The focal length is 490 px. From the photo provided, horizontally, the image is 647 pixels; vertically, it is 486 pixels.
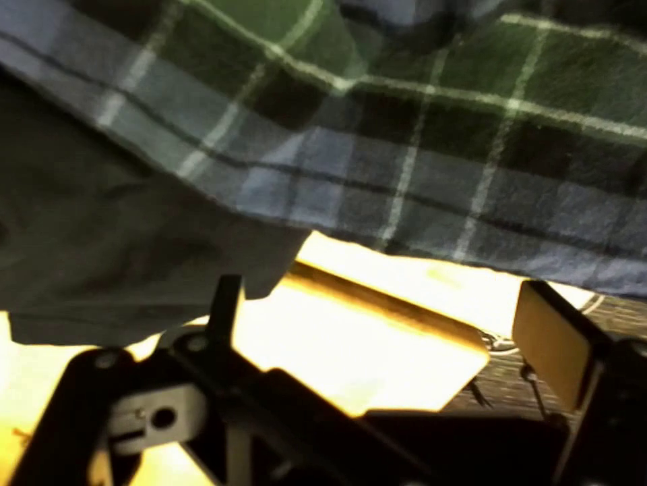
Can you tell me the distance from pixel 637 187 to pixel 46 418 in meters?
0.174

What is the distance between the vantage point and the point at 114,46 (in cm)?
13.5

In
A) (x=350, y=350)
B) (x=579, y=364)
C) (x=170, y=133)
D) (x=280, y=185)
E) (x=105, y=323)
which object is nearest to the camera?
(x=579, y=364)

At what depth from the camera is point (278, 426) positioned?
0.270ft

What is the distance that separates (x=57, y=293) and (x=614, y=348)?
0.683ft

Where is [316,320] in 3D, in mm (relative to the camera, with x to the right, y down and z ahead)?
(-4, 43, 278)

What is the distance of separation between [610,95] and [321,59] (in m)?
0.090

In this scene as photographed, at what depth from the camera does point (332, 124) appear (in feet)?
0.613

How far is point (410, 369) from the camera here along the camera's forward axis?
30.8cm

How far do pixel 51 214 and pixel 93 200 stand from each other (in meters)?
0.018

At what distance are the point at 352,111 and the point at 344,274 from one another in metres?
0.101

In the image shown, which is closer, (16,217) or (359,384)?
(16,217)

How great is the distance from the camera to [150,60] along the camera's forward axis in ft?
0.455

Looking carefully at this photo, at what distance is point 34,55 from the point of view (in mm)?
134

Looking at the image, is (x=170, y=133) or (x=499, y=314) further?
(x=499, y=314)

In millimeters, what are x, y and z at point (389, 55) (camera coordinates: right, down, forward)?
(23, -66, 175)

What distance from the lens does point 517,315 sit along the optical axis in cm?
16.5

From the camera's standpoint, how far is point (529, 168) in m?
0.170

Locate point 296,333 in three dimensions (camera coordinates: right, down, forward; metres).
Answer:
(-0.016, 0.052, 0.281)

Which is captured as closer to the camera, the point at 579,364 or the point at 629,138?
the point at 579,364

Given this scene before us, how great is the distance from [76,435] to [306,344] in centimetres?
20.8

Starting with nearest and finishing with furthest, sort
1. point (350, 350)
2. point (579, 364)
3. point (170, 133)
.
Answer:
point (579, 364), point (170, 133), point (350, 350)

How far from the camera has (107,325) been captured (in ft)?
0.795
